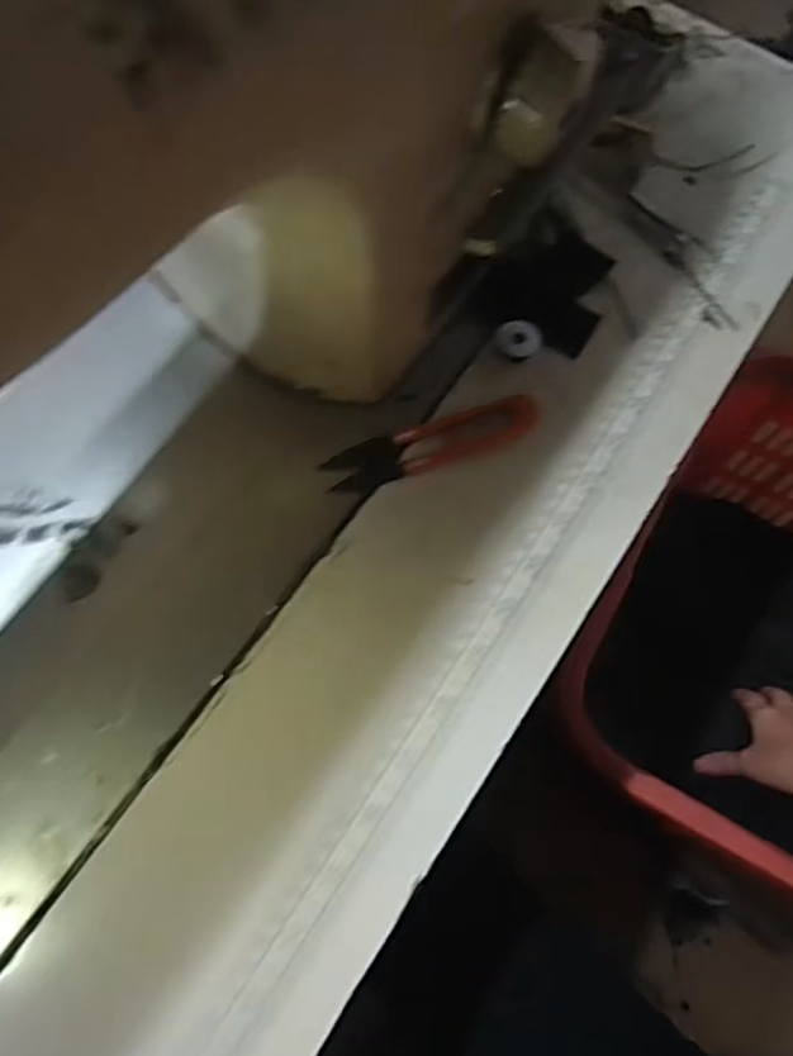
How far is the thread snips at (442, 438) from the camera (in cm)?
33.3
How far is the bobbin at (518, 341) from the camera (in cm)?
35.2
